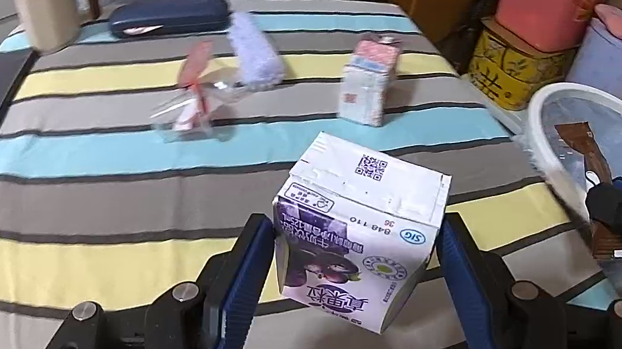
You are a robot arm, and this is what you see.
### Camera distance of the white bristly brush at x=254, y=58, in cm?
around 31.2 cm

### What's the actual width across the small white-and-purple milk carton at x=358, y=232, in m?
around 0.050 m

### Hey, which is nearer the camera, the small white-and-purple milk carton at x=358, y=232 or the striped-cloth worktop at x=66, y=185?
the small white-and-purple milk carton

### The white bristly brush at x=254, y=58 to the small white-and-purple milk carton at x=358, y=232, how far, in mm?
around 246 mm

